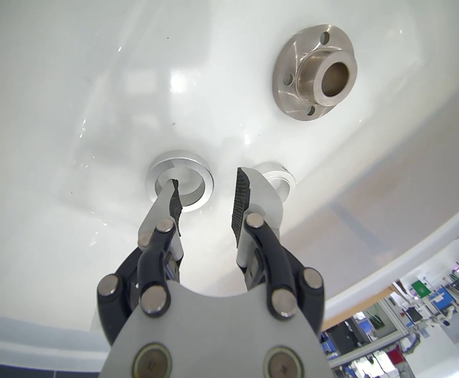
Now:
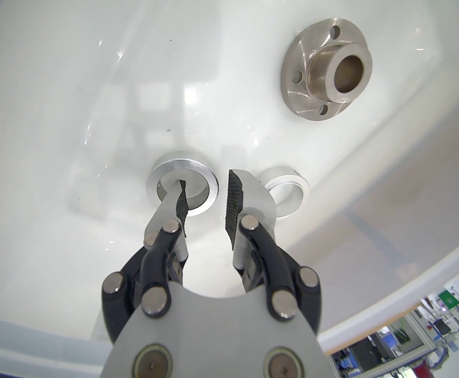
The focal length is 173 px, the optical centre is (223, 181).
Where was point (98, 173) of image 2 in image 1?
[93, 167]
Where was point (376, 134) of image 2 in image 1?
[359, 134]
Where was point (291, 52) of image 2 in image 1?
[284, 54]
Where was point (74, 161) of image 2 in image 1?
[69, 154]
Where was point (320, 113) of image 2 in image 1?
[308, 113]
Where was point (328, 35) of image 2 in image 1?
[319, 41]
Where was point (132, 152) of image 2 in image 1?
[128, 146]
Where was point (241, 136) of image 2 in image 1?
[234, 133]
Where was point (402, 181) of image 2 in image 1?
[381, 177]
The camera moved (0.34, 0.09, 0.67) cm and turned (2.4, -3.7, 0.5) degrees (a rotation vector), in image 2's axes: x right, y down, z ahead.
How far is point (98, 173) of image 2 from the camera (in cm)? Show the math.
Match in image 1: (93, 167)
Lens distortion: small
Corrected for the turn = (93, 167) rotated by (-2.4, 3.7, -0.5) degrees = (110, 176)
Parallax in x = 110 - 98 = 12 px
Pixels from centre = 110 - 223 = -113 px
Depth = (focal length * move right - pixels from centre * move ahead) / parallax = (173 * 0.34 - (-113) * 0.67) / 12 = (58.82 - (-75.71)) / 12 = 134.53 / 12 = 11.2 cm
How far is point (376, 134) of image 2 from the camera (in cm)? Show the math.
Match in image 1: (359, 134)
Lens distortion: too large to triangulate
Estimated depth: about 13.3 cm
